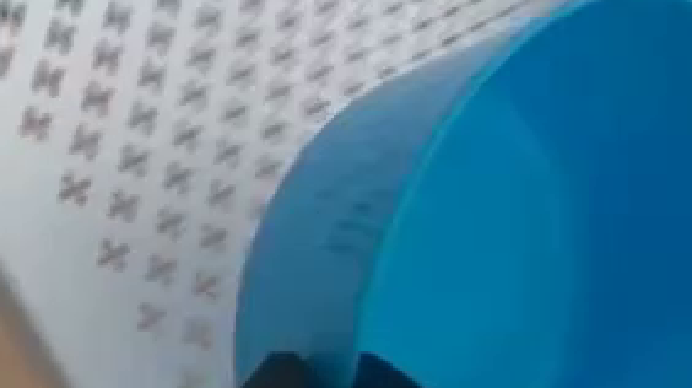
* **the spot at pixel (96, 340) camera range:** 0.170 m.
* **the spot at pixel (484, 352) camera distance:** 0.167 m.
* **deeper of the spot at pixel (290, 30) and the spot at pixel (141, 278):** The spot at pixel (290, 30).
